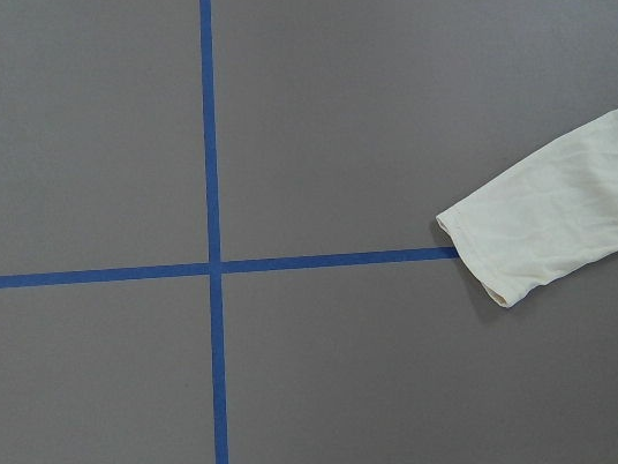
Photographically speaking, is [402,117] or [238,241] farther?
[402,117]

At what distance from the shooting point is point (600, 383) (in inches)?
17.09

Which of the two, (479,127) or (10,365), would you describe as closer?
(10,365)

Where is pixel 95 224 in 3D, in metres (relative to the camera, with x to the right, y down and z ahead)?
(-0.177, -0.006, 0.443)

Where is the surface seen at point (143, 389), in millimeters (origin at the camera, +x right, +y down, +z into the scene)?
(-130, 123, 418)

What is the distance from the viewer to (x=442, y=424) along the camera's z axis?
422mm

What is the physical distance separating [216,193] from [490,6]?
0.308 meters

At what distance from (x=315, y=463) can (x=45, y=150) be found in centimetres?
34.0

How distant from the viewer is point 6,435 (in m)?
0.406

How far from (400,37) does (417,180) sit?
136 mm

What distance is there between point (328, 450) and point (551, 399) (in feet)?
0.602

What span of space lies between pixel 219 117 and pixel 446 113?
200 mm

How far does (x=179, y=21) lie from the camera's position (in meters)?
0.485

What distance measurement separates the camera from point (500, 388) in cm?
43.0

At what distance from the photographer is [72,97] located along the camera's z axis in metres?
0.466

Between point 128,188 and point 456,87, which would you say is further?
point 456,87

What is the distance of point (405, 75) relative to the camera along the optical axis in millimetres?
484

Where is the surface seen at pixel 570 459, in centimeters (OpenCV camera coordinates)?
(20.5, 17.9, 42.1)

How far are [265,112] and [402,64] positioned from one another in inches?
5.20

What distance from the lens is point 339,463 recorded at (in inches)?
16.26

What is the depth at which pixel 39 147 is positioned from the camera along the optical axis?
455 millimetres
